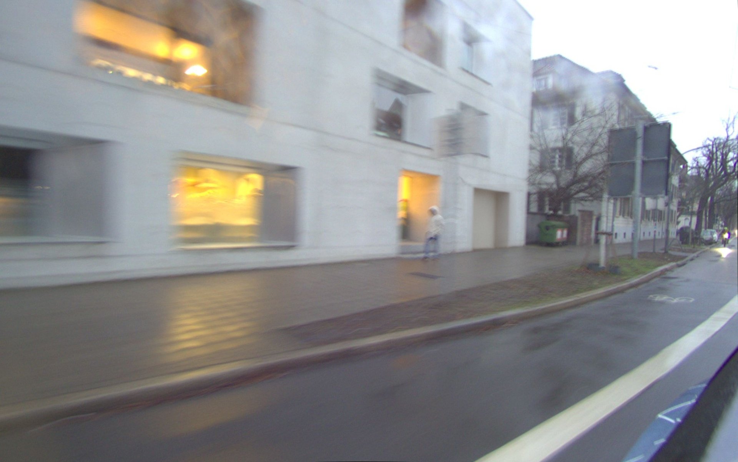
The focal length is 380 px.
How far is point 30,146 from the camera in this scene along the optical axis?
703 cm

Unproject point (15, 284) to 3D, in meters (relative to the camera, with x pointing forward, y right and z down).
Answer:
(6.60, -6.03, 0.96)

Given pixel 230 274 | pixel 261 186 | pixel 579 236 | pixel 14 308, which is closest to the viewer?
pixel 14 308

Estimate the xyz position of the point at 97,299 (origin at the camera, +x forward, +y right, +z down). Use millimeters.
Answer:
(7290, -5089, 1334)

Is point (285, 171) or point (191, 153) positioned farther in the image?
point (285, 171)

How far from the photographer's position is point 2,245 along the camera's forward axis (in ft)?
21.2

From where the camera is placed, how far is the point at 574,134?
2895 centimetres

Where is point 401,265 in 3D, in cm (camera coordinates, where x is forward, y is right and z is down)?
(1136, 113, 110)

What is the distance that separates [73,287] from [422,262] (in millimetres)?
8906

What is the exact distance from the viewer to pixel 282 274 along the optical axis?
9.06 metres

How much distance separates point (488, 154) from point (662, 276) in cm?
838

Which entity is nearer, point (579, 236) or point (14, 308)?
point (14, 308)

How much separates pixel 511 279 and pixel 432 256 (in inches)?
184

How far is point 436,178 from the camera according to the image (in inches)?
611

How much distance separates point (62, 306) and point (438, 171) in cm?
1253

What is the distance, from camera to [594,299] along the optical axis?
26.9 feet

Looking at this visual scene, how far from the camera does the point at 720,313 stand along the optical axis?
22.5ft

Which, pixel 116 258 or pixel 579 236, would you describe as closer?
pixel 116 258

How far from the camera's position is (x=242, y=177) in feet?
51.2

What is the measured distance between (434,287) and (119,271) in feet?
21.3

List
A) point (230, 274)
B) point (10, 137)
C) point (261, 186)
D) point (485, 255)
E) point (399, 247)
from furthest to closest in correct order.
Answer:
1. point (485, 255)
2. point (399, 247)
3. point (261, 186)
4. point (230, 274)
5. point (10, 137)

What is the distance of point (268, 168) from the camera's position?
1025 cm

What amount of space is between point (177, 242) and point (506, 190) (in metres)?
15.8
